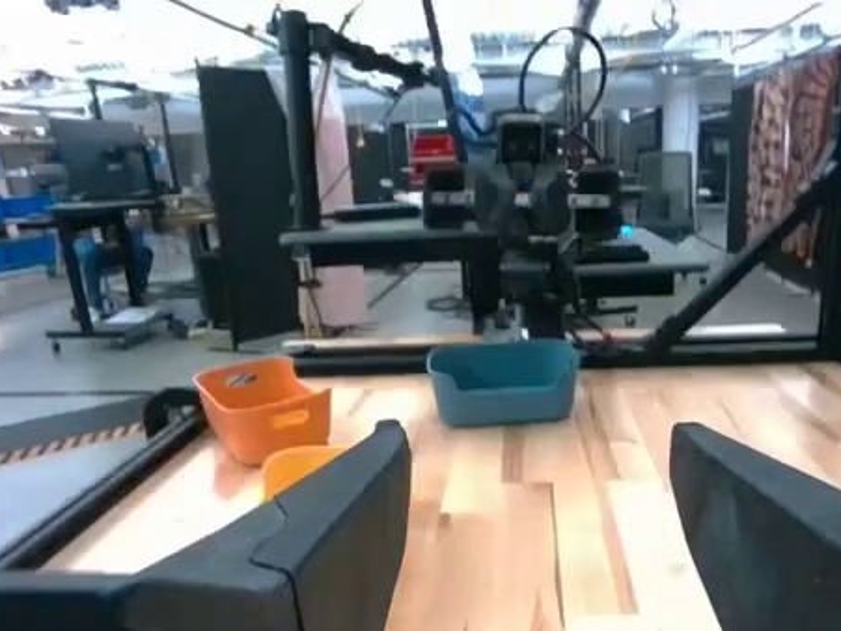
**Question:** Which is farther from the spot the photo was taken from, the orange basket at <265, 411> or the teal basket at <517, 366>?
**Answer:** teal basket

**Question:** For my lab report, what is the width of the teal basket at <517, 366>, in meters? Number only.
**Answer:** 0.14

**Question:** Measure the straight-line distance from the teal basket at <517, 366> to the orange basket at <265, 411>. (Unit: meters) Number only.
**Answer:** 0.28

